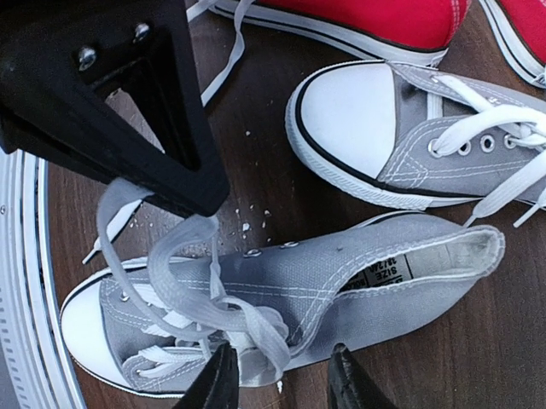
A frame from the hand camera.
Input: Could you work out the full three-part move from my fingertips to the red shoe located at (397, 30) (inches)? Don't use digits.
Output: Three inches right / five inches up / four inches forward.
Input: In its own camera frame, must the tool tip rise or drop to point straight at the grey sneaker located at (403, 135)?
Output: Up.
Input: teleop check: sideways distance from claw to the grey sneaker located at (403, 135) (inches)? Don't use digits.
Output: Two inches right.
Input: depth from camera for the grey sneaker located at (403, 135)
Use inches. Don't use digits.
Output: Five inches.
